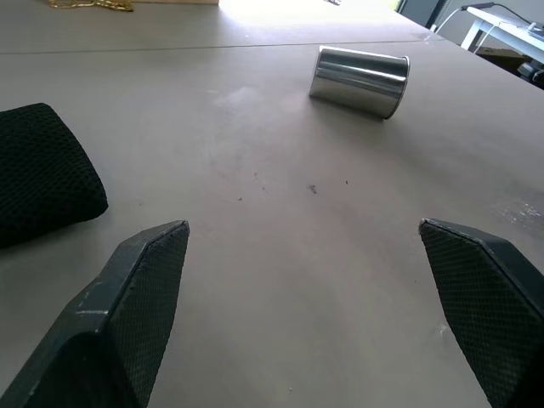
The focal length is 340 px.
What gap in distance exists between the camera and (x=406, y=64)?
0.284 m

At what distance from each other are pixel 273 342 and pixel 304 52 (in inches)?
12.84

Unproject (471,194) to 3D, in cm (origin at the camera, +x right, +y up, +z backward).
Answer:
(15.2, 1.6, -25.1)

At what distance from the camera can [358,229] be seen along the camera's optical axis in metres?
0.189

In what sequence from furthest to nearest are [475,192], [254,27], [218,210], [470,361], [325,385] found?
[254,27]
[475,192]
[218,210]
[325,385]
[470,361]

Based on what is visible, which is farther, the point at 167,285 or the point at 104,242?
the point at 104,242

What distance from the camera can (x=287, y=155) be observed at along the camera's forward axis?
0.220 metres

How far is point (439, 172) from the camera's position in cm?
26.0

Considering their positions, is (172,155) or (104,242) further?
(172,155)

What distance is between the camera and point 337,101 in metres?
0.298

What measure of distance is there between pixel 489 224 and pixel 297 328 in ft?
0.565

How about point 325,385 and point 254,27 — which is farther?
point 254,27

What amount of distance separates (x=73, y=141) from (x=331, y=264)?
5.50 inches

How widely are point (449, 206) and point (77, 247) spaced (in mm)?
224

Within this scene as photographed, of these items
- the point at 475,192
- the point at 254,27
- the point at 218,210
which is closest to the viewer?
the point at 218,210

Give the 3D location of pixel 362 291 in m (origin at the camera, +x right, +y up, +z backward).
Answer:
(0.044, -0.036, -0.158)

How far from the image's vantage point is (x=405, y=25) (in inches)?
23.51

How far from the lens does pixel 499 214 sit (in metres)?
0.243

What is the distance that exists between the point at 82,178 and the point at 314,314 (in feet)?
0.388

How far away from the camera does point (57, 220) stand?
139 millimetres

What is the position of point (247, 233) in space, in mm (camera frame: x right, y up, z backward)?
(-11, -9, -166)

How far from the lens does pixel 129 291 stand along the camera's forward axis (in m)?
0.063
